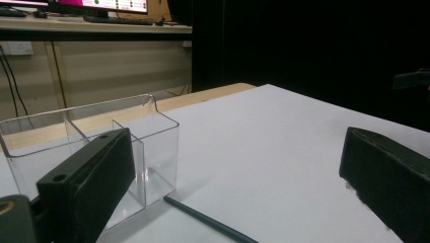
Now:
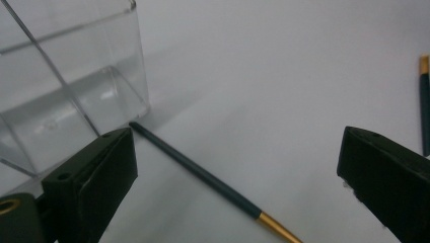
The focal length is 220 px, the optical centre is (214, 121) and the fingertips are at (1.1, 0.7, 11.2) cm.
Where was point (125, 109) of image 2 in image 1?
[160, 190]
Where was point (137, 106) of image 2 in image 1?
[168, 188]
